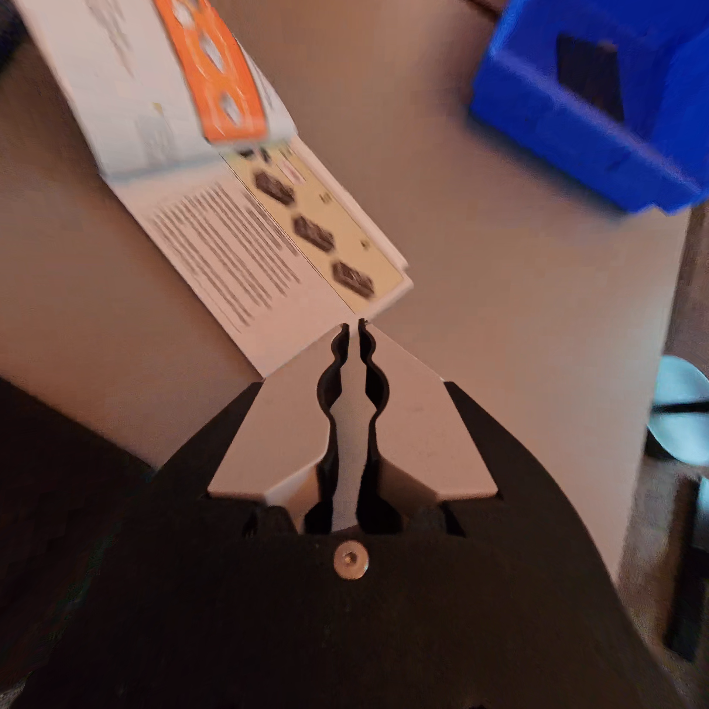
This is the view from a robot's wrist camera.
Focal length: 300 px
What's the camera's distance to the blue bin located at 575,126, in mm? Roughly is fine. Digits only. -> 234
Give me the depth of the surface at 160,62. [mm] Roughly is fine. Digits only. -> 163
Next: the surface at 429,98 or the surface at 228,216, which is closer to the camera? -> surface at 228,216
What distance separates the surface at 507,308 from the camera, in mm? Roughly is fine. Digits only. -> 234
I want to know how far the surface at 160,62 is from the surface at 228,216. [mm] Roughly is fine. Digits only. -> 80
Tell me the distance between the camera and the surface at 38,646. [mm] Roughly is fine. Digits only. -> 129
